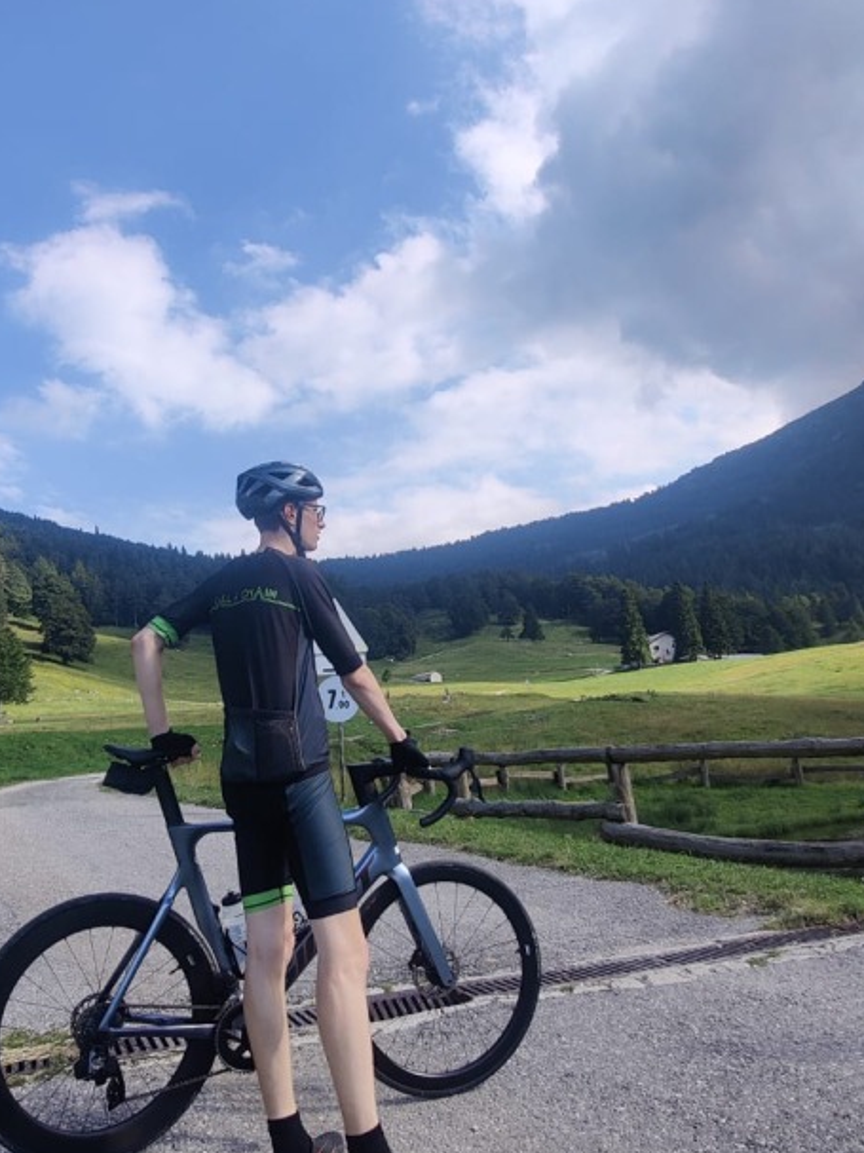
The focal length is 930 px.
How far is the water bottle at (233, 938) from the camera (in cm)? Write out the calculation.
Edges: (226, 893), (244, 973)
Real span ≈ 35.2 cm
Span in the image = √((244 − 226)² + (973 − 893)²) = 82 px
Distance = focal length × real span ÷ span in the image = 930 × 35.2 ÷ 82 = 399.2 cm
